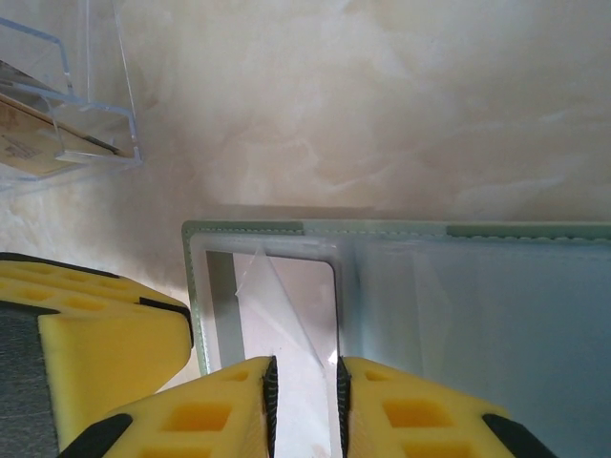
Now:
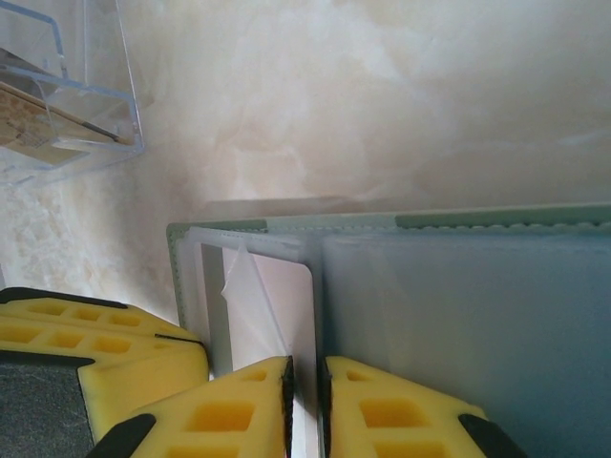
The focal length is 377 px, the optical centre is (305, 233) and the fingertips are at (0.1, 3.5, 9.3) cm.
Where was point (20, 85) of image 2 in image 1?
[23, 99]
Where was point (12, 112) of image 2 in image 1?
[11, 125]
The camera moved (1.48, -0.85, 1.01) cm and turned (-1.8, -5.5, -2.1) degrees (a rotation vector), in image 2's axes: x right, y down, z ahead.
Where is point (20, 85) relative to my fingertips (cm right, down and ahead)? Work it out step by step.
In image 1: (23, 99)
Lens distortion: small
Without the rotation = (23, 99) rotated by (1.8, 5.5, 2.1) degrees = (78, 85)
Shift in x = 78 - 20 = 58 px
Pixels from centre = 78 - 305 = -227 px
Depth = (focal length * move right - pixels from centre * move ahead) / shift = (377 * 1.48 - (-227) * 1.01) / 58 = (557.96 - (-229.27)) / 58 = 787.23 / 58 = 13.6 cm
Right of the camera = (x - centre x) * depth / focal length = (20 - 305) * 13.6 / 377 = -10.3 cm
Down from the camera = (y - centre y) * depth / focal length = (85 - 233) * 13.6 / 377 = -5.3 cm
Offset = (right, down, depth) - fingertips = (-10.3, -5.3, 13.6) - (0.1, 3.5, 9.3) = (-10.4, -8.8, 4.3) cm
Between the fingers? no
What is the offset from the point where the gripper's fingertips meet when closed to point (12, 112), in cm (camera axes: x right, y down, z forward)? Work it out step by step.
In image 1: (11, 125)
Lens distortion: small
Without the rotation = (11, 125) rotated by (1.8, 5.5, 2.1) degrees = (67, 110)
Shift in x = 67 - 12 = 55 px
Pixels from centre = 67 - 305 = -238 px
Depth = (focal length * move right - pixels from centre * move ahead) / shift = (377 * 1.48 - (-238) * 1.01) / 55 = (557.96 - (-240.38)) / 55 = 798.34 / 55 = 14.5 cm
Right of the camera = (x - centre x) * depth / focal length = (12 - 305) * 14.5 / 377 = -11.3 cm
Down from the camera = (y - centre y) * depth / focal length = (112 - 233) * 14.5 / 377 = -4.7 cm
Offset = (right, down, depth) - fingertips = (-11.3, -4.7, 14.5) - (0.1, 3.5, 9.3) = (-11.4, -8.2, 5.2) cm
Between the fingers? no
